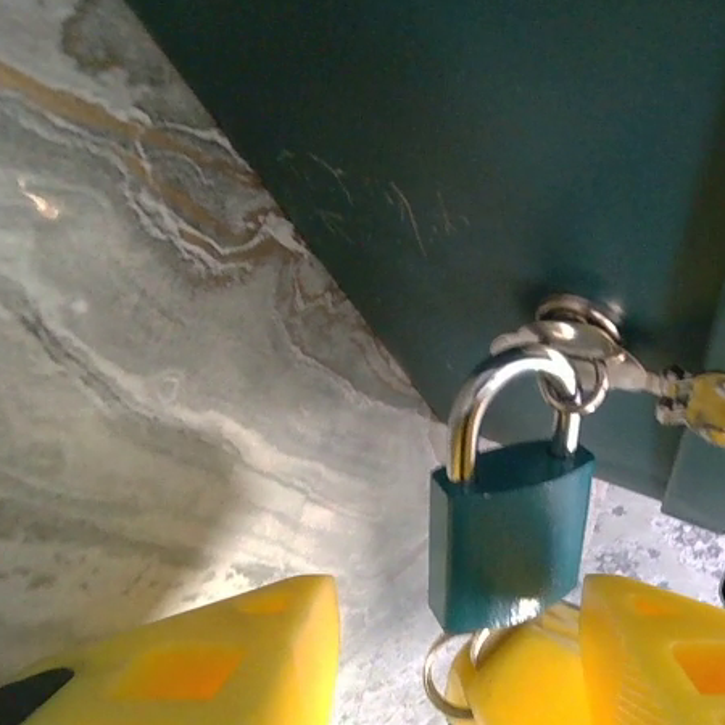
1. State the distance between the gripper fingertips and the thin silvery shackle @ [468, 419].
about 3.2 centimeters
